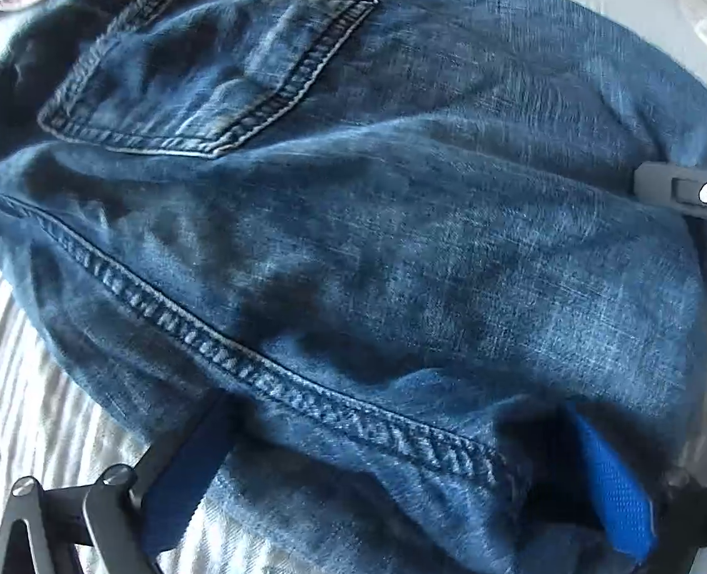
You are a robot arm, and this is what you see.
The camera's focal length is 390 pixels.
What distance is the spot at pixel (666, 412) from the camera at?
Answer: Roughly 8.8 cm.
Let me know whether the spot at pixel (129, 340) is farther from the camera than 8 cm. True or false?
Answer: true
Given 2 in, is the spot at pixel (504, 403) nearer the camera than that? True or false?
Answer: false
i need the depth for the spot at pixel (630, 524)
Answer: I'd say 5.5 cm.
